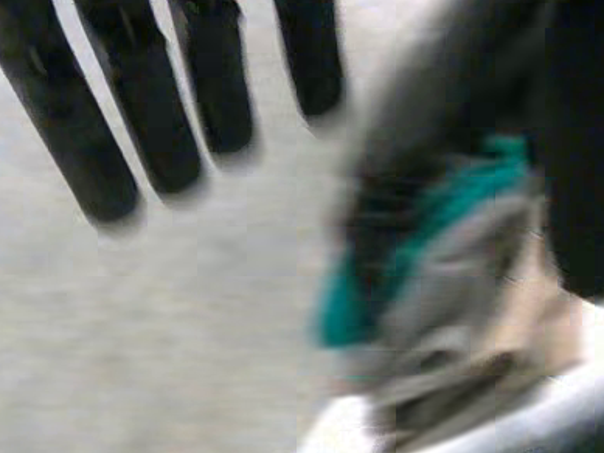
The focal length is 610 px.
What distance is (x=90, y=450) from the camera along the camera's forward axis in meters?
0.63

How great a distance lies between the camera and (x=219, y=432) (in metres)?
0.72

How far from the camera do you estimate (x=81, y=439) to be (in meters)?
0.63

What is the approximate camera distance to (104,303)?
0.73 m

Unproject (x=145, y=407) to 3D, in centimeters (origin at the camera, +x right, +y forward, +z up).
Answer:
(-17.9, 68.5, -20.7)

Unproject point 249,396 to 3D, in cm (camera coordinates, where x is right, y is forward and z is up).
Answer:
(-6.7, 76.0, -21.5)

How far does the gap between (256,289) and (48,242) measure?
0.28 meters

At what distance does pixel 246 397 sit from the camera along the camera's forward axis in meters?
0.76

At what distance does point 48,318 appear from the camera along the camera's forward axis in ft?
2.24

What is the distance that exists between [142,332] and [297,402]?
0.22m

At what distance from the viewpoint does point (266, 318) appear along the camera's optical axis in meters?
0.84

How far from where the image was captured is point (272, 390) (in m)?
0.79

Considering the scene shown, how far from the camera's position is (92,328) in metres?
0.70

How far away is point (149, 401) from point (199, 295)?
160mm

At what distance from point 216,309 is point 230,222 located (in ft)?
0.45

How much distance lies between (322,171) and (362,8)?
0.32m

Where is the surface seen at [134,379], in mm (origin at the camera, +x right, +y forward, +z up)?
(-194, 697, -178)

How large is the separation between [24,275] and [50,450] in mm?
203
